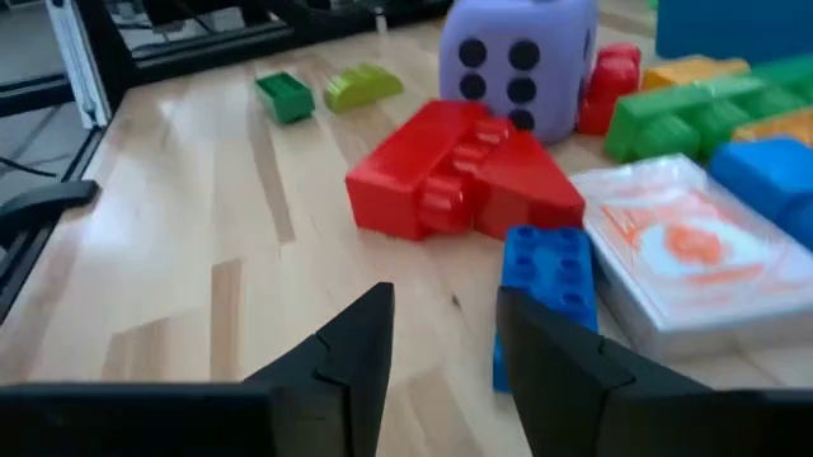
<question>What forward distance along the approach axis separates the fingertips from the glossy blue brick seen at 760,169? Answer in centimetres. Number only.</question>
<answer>6.5</answer>
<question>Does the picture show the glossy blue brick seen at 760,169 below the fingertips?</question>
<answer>no</answer>
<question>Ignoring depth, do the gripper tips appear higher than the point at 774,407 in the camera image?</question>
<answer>yes</answer>
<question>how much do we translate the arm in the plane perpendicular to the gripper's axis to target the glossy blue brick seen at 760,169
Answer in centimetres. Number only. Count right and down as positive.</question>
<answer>[12.9, -2.2]</answer>
